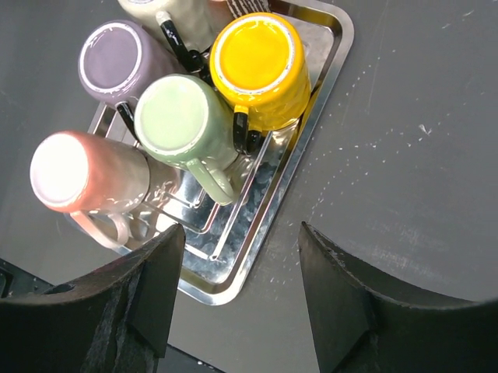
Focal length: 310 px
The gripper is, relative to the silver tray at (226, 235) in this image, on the right.
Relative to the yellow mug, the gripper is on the left.
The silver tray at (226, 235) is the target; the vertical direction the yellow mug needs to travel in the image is down.
